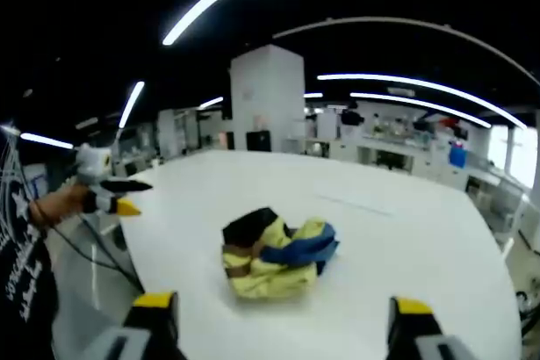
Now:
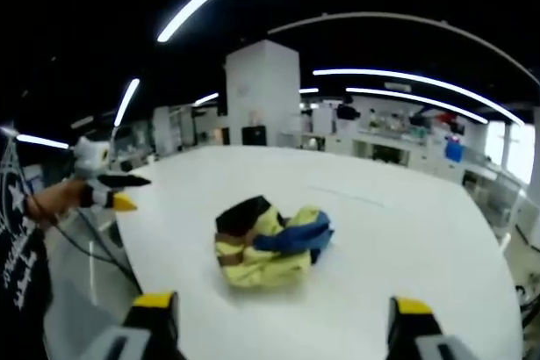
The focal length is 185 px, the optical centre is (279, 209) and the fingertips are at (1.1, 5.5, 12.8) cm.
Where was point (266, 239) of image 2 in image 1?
[273, 251]
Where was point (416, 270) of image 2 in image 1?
[419, 278]
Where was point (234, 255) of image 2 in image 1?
[241, 267]
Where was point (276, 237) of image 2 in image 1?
[283, 250]
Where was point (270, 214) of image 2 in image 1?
[276, 226]
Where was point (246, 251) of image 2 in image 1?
[253, 263]
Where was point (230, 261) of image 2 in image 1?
[237, 273]
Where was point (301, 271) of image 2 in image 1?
[307, 284]
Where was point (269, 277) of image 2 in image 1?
[275, 288]
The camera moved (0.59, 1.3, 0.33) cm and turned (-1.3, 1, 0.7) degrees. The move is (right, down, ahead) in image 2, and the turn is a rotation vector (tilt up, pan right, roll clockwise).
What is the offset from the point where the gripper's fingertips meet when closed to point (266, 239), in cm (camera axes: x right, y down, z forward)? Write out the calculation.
Match in image 1: (273, 251)
Lens distortion: small
Without the rotation = (273, 251) rotated by (1.3, -1, -0.7) degrees = (270, 247)
Shift in y = 247 - 239 = 8 px, too small to triangulate
Depth: about 28.7 cm
Right of the camera = (x - centre x) * depth / focal length = (266 - 279) * 28.7 / 185 = -2.0 cm
Down from the camera = (y - centre y) * depth / focal length = (239 - 209) * 28.7 / 185 = 4.7 cm
From the fingertips = (right, down, depth) - fingertips = (-2.0, 4.7, 28.7) - (1.1, 5.5, 12.8) = (-3.1, -0.8, 15.9) cm
Between the fingers? no
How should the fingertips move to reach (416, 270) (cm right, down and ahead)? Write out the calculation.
Match in image 1: (419, 278)
Lens distortion: too large to triangulate
Depth: about 25.1 cm
Right of the camera: about 24.5 cm
Down from the camera: about 10.9 cm
From the fingertips = (right, down, depth) - fingertips = (24.5, 10.9, 25.1) - (1.1, 5.5, 12.8) = (23.4, 5.4, 12.3) cm
Between the fingers? no
